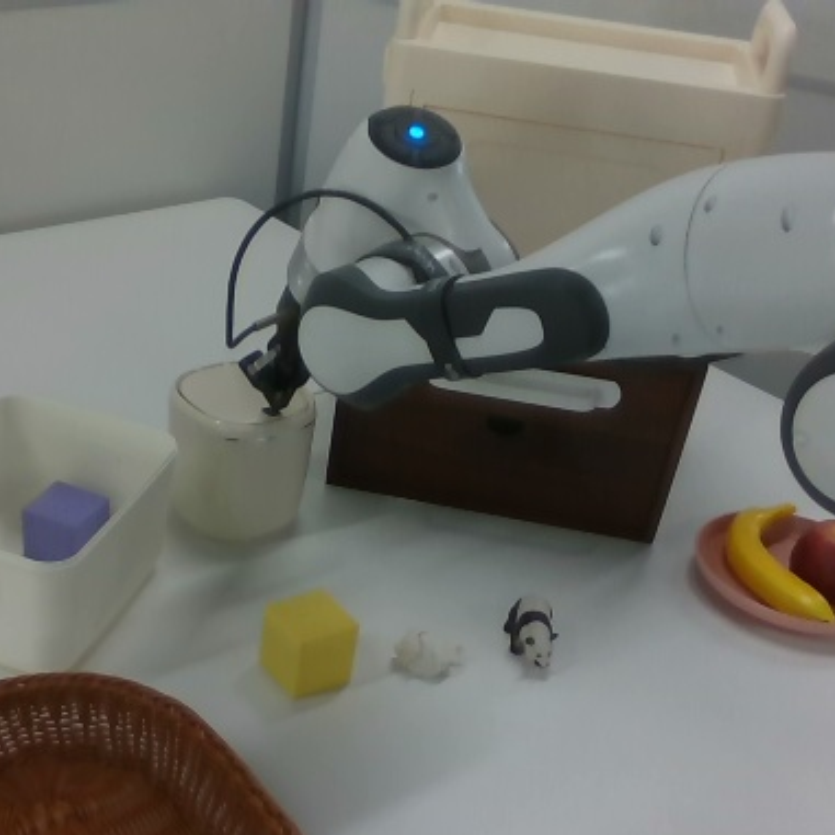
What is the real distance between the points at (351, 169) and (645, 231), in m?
0.26
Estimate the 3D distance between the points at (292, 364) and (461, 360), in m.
0.33
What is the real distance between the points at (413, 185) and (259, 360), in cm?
25.8
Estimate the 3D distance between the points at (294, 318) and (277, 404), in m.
0.15
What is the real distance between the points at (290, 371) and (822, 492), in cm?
60.2
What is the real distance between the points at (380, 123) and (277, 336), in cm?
23.5
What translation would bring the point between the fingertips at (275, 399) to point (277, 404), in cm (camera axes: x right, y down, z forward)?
0.2, 0.5, -1.3
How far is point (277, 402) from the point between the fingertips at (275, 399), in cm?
1.5
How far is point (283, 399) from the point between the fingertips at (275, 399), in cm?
2.4
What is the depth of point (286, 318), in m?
1.12
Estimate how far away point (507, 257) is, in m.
0.96
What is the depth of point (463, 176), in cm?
95.4
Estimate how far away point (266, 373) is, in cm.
116.2
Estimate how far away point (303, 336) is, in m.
0.94
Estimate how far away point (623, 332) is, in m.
0.79
